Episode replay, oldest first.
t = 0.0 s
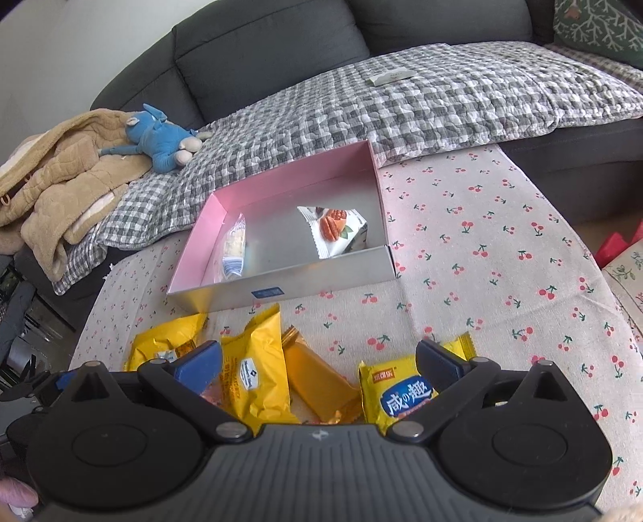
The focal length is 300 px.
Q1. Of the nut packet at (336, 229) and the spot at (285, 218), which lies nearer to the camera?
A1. the nut packet at (336, 229)

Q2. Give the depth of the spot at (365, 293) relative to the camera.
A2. 10.6 inches

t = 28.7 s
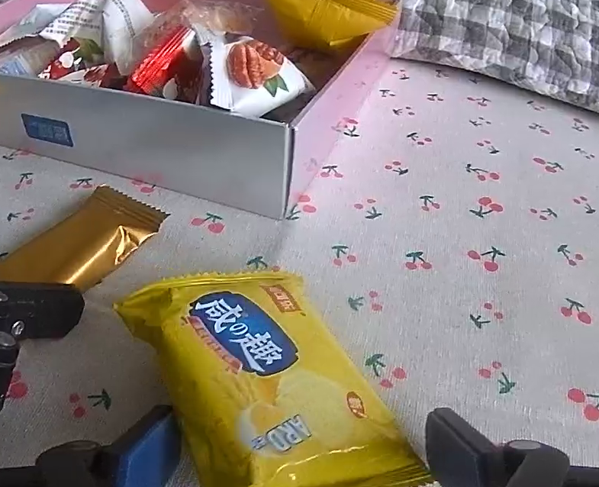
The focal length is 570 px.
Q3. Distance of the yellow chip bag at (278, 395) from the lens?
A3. 5.1 inches

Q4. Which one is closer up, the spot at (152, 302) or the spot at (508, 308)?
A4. the spot at (152, 302)

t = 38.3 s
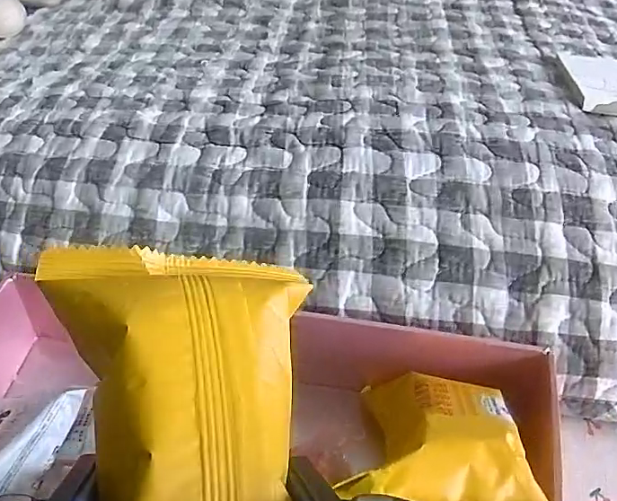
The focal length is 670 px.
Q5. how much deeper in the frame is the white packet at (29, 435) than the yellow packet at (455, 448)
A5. 1.3 inches

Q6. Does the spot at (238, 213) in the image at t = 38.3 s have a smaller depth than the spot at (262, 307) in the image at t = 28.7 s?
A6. no

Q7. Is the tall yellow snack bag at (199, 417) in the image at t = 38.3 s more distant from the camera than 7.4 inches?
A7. no

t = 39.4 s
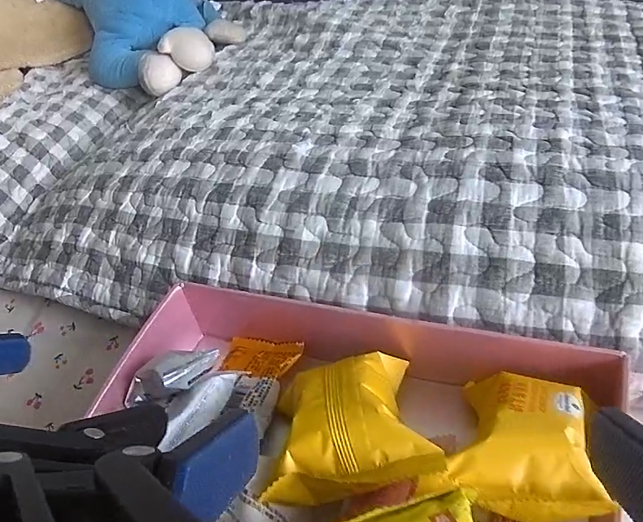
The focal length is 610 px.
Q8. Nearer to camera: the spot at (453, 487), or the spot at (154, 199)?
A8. the spot at (453, 487)

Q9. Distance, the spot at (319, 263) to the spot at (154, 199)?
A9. 5.7 inches

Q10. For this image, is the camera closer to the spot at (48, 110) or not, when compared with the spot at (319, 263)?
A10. no

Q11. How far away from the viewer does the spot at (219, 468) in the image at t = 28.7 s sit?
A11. 4.7 inches

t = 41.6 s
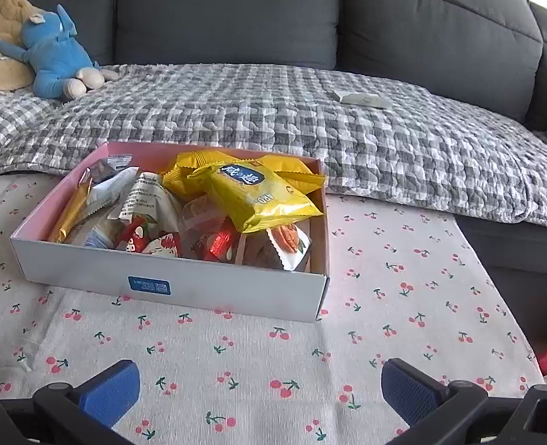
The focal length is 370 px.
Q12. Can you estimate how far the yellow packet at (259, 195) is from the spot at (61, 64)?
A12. 27.0 inches

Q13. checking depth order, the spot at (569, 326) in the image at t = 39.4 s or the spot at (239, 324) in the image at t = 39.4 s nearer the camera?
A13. the spot at (569, 326) in the image at t = 39.4 s

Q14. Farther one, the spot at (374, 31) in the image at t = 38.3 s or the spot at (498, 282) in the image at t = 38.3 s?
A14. the spot at (374, 31) in the image at t = 38.3 s

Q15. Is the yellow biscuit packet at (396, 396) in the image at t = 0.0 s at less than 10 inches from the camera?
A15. yes

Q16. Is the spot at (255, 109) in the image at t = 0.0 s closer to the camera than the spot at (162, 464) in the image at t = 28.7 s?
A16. no

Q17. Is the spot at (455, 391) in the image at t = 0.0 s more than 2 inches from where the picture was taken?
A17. yes

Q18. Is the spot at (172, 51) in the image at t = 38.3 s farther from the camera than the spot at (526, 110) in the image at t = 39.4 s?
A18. yes

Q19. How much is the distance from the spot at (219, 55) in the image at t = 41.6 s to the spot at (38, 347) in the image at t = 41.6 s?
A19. 30.9 inches

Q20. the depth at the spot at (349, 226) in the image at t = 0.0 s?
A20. 10.4 inches

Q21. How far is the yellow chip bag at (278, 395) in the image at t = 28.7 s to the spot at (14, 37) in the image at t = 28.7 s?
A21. 12.0 inches

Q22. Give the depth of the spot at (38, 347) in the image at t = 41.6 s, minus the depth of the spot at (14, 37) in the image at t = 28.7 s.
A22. -3.9 inches

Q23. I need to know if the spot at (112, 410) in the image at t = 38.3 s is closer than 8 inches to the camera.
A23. yes

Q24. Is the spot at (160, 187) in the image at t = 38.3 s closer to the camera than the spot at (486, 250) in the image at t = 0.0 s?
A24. no

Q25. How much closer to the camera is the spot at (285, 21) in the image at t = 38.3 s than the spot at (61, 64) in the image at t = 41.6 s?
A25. 5.5 inches

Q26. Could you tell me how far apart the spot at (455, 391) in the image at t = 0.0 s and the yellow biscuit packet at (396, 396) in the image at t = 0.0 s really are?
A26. 4.6 inches

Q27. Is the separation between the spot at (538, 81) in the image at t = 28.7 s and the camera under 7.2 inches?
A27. no

